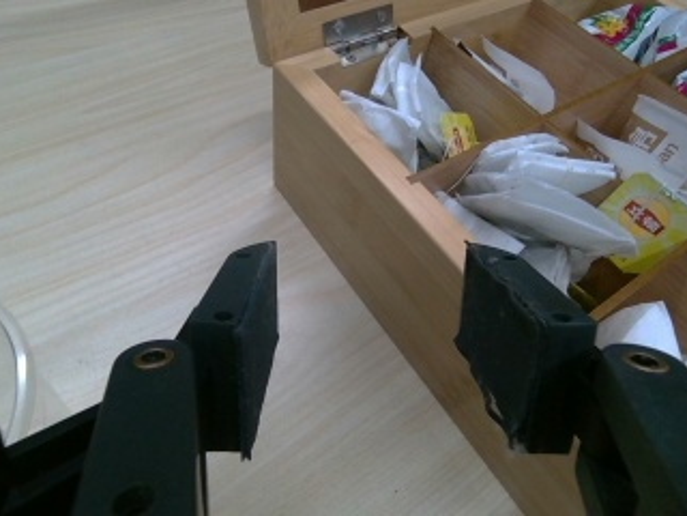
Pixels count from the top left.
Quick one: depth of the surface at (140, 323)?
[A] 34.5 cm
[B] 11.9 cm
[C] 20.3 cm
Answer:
C
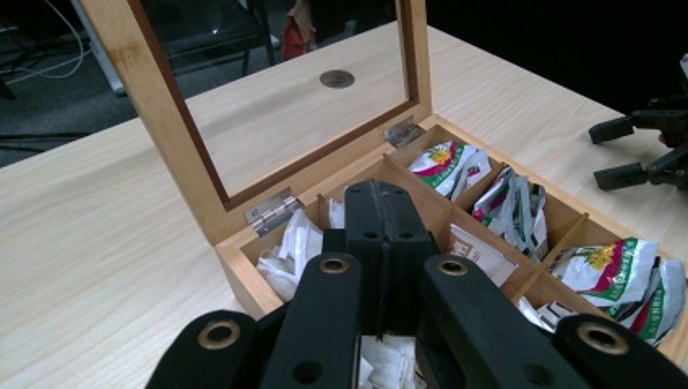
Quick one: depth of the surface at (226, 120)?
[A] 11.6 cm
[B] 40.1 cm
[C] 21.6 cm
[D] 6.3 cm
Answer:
C
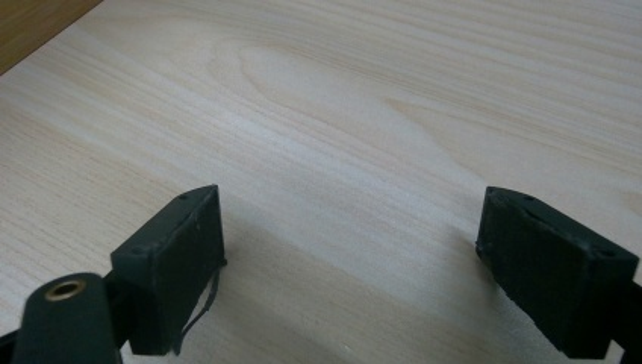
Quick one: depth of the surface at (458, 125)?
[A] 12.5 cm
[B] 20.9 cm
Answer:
A
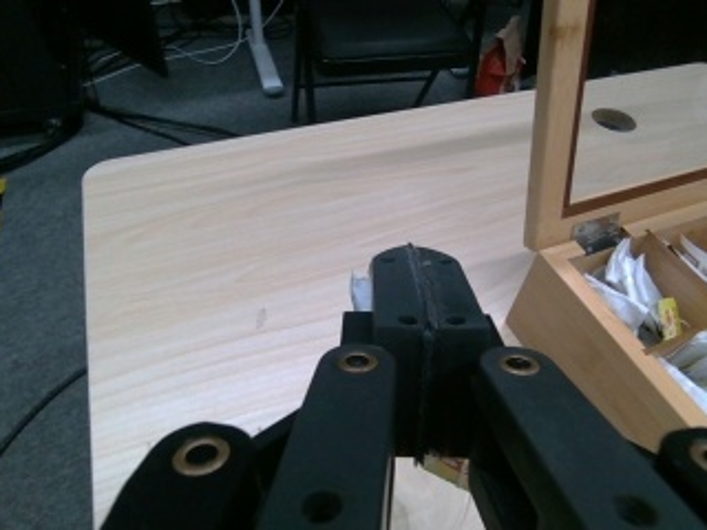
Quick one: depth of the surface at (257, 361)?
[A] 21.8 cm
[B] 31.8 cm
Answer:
B
